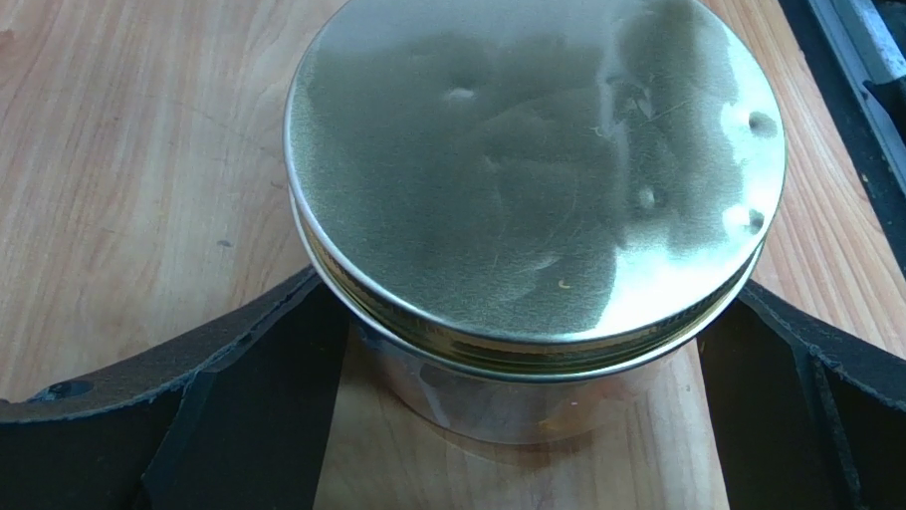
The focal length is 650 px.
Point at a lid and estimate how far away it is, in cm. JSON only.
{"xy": [533, 133], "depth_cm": 10.2}
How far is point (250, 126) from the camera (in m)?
0.175
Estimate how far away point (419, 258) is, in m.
0.090
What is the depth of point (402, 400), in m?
0.142
